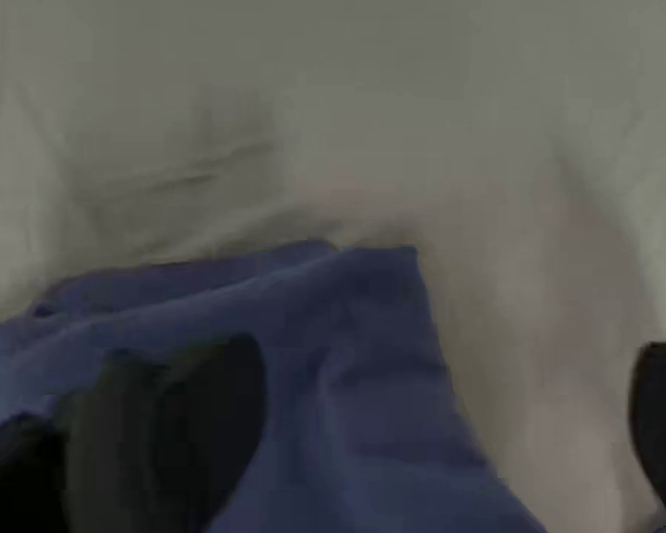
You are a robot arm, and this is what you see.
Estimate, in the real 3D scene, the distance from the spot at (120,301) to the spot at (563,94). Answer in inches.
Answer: 12.1 in
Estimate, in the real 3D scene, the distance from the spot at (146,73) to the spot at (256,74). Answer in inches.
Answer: 2.6 in
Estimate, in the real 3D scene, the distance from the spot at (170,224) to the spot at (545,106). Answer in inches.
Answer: 9.7 in
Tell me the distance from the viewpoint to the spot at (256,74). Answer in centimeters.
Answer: 22.1 cm
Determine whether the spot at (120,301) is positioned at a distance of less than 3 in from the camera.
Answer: no
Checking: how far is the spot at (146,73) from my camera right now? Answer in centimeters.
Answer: 21.2 cm
